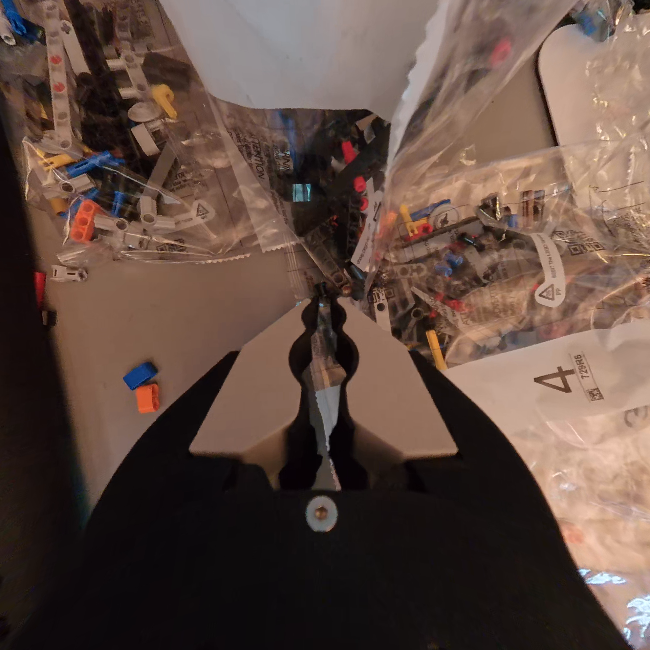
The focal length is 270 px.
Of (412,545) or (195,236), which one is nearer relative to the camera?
(412,545)

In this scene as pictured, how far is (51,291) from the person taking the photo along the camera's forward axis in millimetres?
153

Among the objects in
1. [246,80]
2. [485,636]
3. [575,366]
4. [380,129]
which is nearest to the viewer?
[485,636]

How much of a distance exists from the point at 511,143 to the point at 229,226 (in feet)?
0.624

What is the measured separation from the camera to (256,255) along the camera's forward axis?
0.163m

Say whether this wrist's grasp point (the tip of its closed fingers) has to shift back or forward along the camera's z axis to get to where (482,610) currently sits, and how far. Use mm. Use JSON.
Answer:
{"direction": "back", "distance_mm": 113}

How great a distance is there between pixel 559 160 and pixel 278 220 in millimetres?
154

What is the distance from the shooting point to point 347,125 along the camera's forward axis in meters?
0.116

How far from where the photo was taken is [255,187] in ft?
0.536

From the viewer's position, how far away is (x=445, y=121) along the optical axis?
7.9cm

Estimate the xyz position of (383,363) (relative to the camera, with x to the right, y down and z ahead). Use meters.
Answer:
(0.019, 0.013, 0.090)

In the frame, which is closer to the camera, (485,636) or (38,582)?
(485,636)

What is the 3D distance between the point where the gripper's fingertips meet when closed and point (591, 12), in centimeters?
24.8

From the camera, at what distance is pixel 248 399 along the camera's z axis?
3.00 inches

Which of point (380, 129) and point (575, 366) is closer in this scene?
point (380, 129)

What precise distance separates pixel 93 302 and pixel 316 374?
0.133 metres

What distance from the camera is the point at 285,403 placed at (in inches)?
2.97

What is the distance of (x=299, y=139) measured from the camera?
123 mm

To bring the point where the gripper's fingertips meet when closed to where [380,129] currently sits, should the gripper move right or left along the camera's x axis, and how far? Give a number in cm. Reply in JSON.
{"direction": "right", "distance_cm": 2.4}

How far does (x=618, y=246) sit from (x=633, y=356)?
0.056 m

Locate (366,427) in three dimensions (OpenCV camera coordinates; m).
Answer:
(0.010, 0.026, 0.069)

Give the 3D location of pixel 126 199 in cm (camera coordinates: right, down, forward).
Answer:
(-11.2, -7.1, 15.4)

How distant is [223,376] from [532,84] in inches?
10.43

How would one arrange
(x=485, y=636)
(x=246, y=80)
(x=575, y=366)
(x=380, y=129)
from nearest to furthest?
(x=485, y=636) → (x=246, y=80) → (x=380, y=129) → (x=575, y=366)

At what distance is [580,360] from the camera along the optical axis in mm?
144

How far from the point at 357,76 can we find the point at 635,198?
16.5 cm

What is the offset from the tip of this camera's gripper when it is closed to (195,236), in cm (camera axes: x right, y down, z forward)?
(-7.6, -3.7, 0.7)
